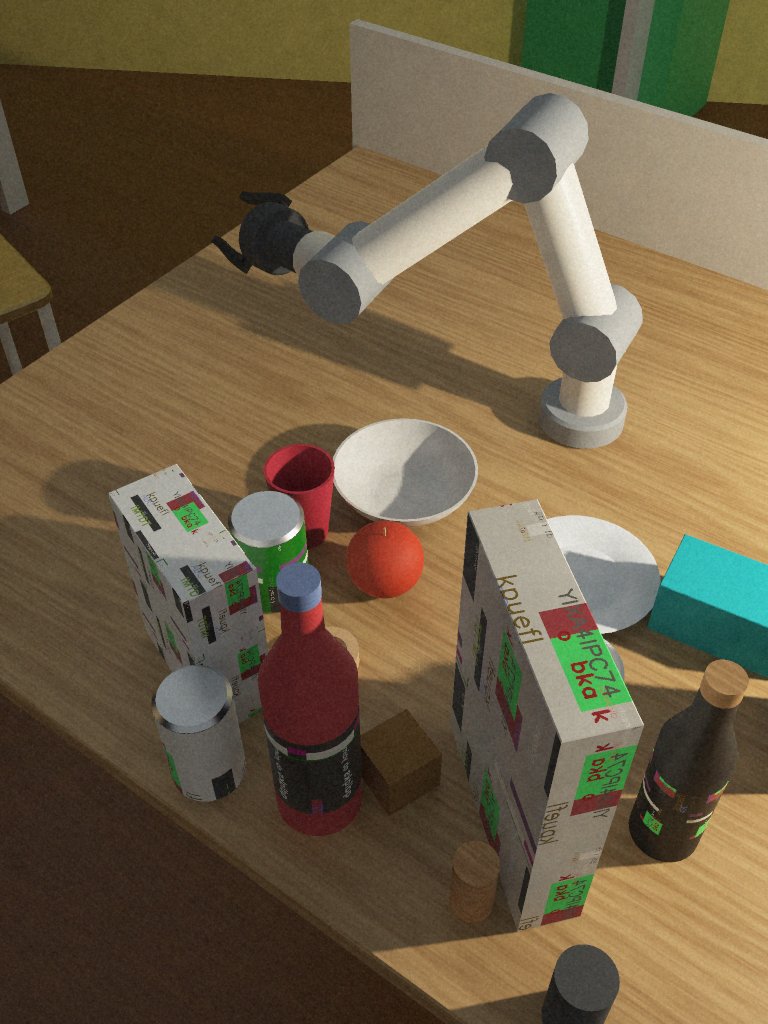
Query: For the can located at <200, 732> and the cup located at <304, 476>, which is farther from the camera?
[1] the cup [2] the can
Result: 1
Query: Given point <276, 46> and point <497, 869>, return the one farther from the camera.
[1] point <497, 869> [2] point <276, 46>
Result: 2
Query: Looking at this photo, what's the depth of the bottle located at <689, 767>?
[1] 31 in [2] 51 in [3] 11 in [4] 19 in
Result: 1
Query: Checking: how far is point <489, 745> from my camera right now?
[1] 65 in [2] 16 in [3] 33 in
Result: 3
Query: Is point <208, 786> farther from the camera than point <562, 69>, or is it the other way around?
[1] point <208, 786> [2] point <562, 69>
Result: 2
